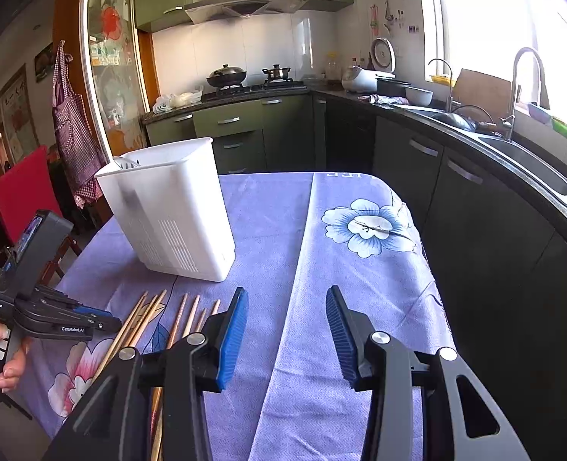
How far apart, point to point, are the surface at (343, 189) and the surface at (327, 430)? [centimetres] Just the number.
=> 38.1
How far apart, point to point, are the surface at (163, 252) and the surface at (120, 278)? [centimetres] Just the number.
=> 11.7
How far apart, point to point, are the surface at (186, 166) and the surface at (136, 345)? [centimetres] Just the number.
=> 20.1
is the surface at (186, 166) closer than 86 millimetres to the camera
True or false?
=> false
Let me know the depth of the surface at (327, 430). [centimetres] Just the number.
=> 13.5
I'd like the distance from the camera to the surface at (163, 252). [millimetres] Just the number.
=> 253
